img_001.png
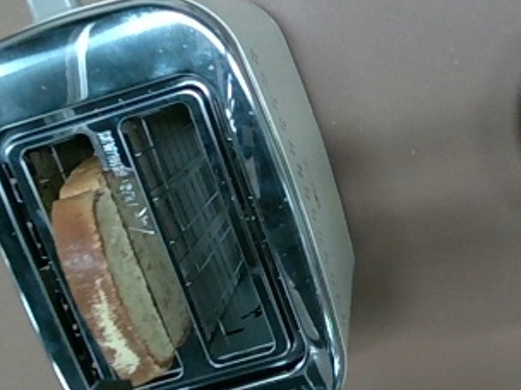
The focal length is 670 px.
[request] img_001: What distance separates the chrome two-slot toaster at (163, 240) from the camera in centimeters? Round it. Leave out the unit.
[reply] 36
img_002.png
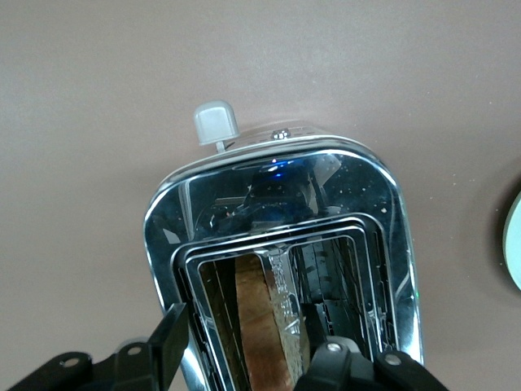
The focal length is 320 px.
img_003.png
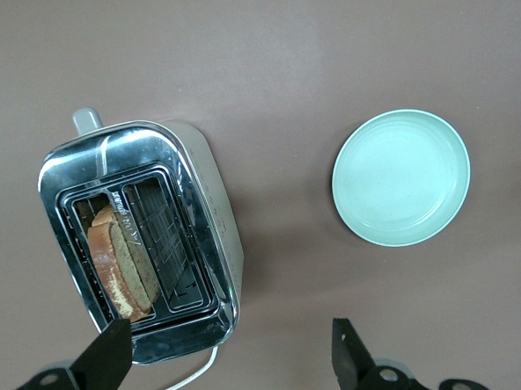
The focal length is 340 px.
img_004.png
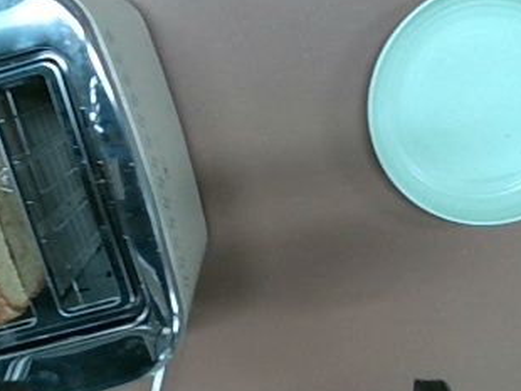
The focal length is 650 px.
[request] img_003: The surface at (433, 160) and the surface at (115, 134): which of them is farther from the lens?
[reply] surface at (433, 160)
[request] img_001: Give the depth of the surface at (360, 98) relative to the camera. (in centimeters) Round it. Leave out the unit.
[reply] 50
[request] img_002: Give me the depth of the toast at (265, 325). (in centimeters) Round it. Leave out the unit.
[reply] 16
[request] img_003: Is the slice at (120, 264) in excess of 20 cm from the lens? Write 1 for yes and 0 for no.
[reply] 1
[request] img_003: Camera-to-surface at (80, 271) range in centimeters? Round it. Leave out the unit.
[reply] 33
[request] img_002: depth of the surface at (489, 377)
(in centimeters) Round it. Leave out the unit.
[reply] 41
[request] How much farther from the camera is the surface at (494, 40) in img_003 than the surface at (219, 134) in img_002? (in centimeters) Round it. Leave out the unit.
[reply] 27
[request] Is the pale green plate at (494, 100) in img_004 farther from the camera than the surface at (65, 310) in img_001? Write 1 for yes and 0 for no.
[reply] 1
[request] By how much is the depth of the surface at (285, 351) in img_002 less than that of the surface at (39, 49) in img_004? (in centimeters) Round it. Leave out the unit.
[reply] 19
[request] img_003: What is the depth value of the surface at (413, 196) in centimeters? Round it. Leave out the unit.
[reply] 51
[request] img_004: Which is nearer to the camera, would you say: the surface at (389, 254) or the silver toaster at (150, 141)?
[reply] silver toaster at (150, 141)
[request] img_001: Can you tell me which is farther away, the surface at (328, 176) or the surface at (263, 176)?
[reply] surface at (328, 176)
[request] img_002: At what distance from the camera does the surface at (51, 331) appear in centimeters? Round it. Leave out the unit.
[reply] 42
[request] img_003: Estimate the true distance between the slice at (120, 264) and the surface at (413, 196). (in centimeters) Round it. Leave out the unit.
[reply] 42
